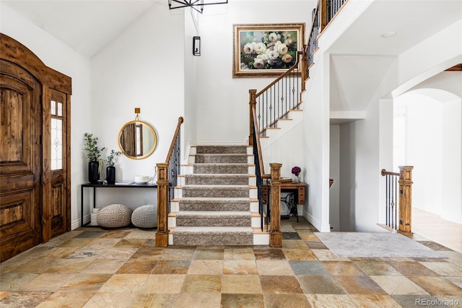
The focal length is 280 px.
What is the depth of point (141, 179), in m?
4.902
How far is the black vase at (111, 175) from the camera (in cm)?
499.0
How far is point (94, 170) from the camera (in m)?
4.938
